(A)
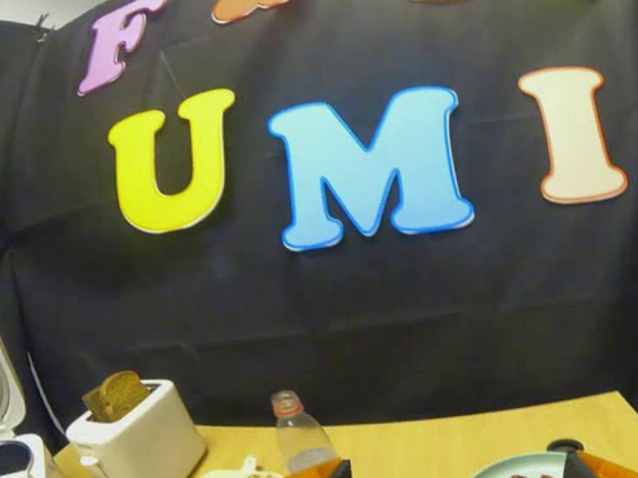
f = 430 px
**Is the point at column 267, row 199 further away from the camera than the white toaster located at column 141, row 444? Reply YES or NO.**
YES.

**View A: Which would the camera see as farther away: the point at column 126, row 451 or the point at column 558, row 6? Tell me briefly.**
It's the point at column 558, row 6.

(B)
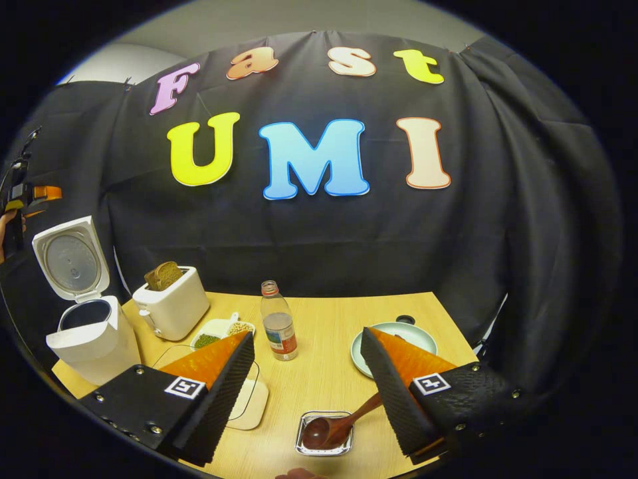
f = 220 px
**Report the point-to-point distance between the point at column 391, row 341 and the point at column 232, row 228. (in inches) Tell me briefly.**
It comes to 27.4 inches.

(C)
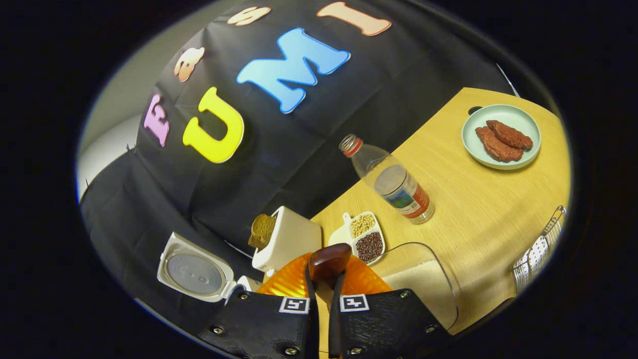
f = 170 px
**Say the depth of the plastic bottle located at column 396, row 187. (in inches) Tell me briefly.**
Looks like 8.3 inches.

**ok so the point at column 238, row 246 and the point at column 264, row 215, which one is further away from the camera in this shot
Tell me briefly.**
Probably the point at column 238, row 246.

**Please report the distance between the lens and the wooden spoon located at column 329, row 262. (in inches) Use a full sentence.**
The camera is 3.5 inches from the wooden spoon located at column 329, row 262.

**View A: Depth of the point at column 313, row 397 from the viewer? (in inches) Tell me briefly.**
About 29.0 inches from the camera.

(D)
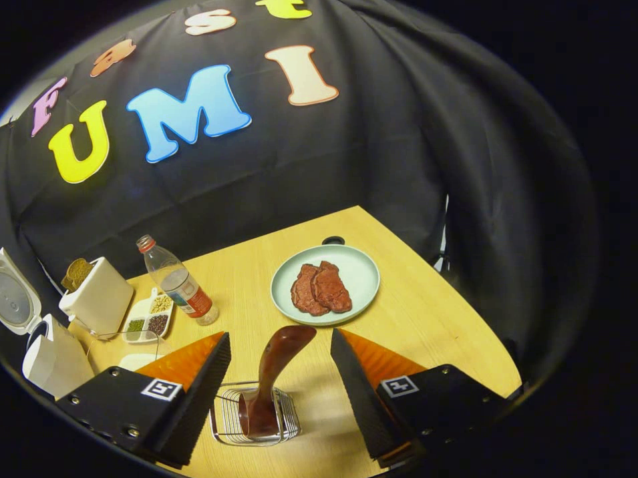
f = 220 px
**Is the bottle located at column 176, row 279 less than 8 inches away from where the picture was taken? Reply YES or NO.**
NO.

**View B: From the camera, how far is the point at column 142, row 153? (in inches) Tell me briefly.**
Maybe 23.8 inches.

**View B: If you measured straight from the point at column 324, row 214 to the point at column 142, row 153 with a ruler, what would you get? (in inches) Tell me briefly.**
33.5 inches

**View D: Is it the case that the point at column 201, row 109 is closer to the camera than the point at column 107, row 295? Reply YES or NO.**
NO.

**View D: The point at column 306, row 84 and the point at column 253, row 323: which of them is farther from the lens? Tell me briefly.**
It would be the point at column 306, row 84.

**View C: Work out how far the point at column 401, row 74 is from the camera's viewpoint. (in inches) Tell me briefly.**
Close to 15.8 inches.

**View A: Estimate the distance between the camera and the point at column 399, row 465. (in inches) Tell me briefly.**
The depth is 19.6 inches.

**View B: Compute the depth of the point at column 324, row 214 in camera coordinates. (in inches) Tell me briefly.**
About 26.8 inches from the camera.

